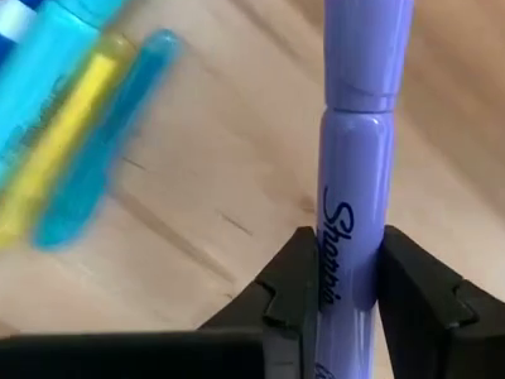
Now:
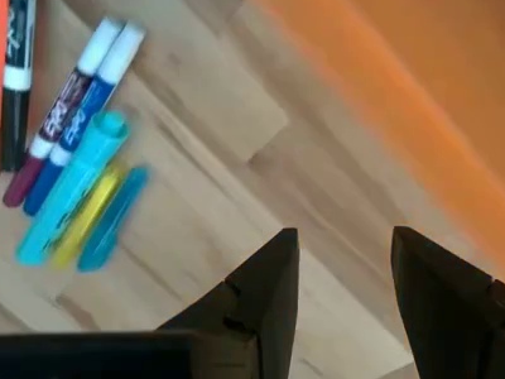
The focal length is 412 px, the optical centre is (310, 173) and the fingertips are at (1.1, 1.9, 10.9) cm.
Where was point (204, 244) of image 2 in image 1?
[266, 164]
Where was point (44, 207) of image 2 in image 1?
out of view
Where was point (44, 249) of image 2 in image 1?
out of view
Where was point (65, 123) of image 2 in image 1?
out of view
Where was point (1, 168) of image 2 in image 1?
out of view
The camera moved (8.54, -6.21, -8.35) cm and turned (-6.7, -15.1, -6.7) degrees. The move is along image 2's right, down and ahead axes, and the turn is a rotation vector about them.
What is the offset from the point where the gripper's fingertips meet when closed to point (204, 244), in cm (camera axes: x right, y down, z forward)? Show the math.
Same point in image 1: (266, 164)
Lens distortion: small
With the camera's turn undone = (266, 164) rotated by (6.7, 15.1, 6.7) degrees = (380, 116)
Disparity in x = 380 − 204 = 176 px
Pixels from centre = 380 − 310 = 70 px
Depth = (focal length × move right − pixels from centre × move ahead) / disparity = (412 × 8.54 − 70 × (-8.35)) / 176 = (3518.48 − (-584.5)) / 176 = 4102.98 / 176 = 23.3 cm
Right of the camera = (x − centre x) × depth / focal length = (204 − 310) × 23.3 / 412 = -6.0 cm
Down from the camera = (y − centre y) × depth / focal length = (244 − 173) × 23.3 / 412 = 4.0 cm
Offset = (right, down, depth) − fingertips = (-6.0, 4.0, 23.3) − (1.1, 1.9, 10.9) = (-7.1, 2.1, 12.4) cm
Would closing now pinch that exact spot? no
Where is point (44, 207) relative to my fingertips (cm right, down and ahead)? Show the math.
Same point in image 1: out of view, so can't triangulate
Depth by eye ≈ 23.4 cm
Right of the camera ≈ -15.3 cm
Down from the camera ≈ 2.0 cm
Offset = (right, down, depth) − fingertips = (-15.3, 2.0, 23.4) − (1.1, 1.9, 10.9) = (-16.4, 0.1, 12.5) cm
Would closing now pinch that exact spot? no
